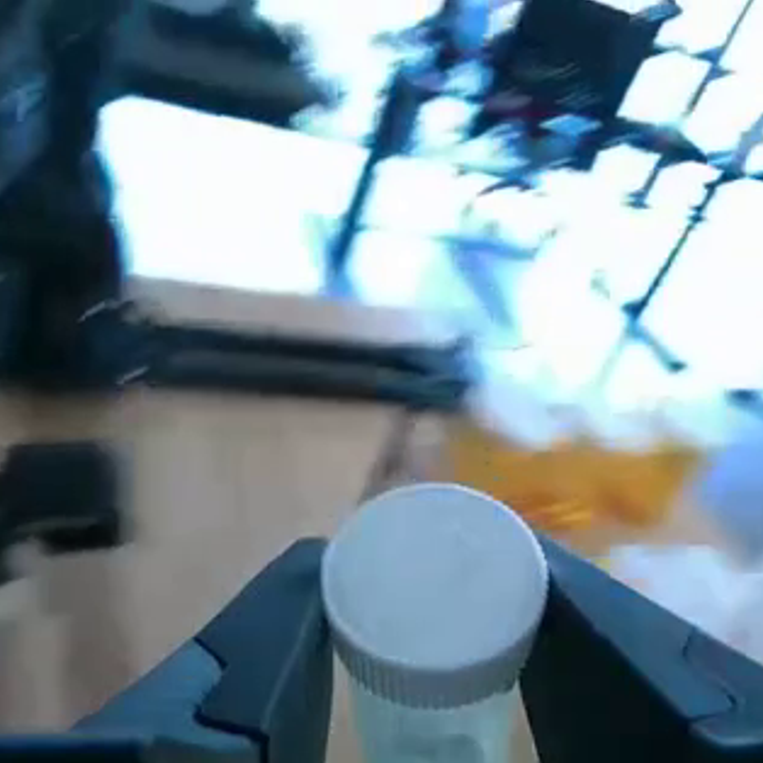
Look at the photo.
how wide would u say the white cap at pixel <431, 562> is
24 millimetres
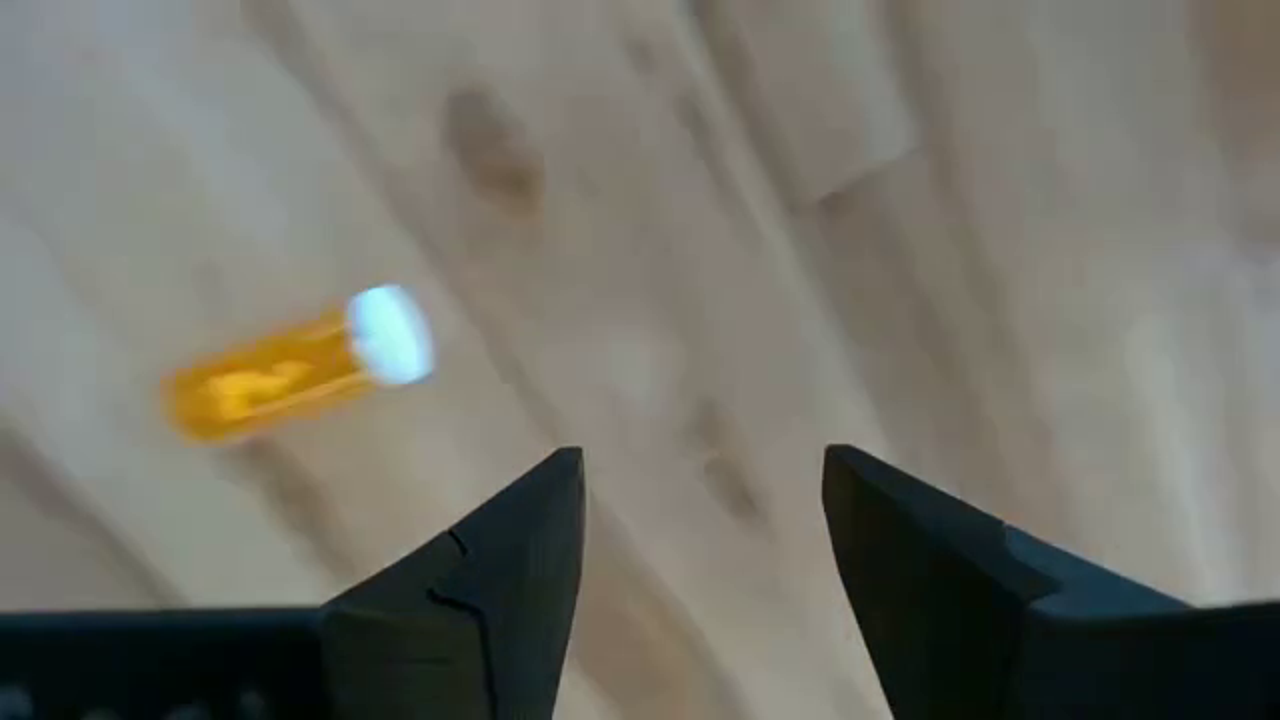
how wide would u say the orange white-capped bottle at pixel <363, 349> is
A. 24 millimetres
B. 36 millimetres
A.
